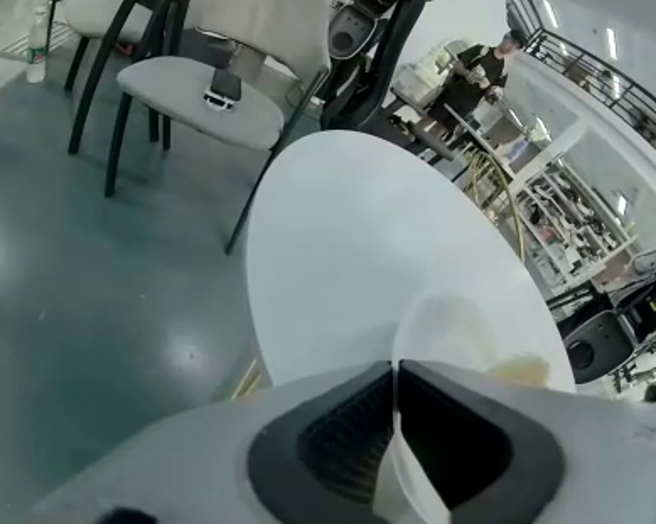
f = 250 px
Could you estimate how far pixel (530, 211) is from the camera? 146.3 inches, roughly.
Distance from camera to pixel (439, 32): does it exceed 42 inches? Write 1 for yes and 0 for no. 1
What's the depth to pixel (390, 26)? Around 27.5 inches.
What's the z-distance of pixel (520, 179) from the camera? It's about 149.1 inches away.
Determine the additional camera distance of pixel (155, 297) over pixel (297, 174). Pixel (155, 297) is 19.9 inches farther back.
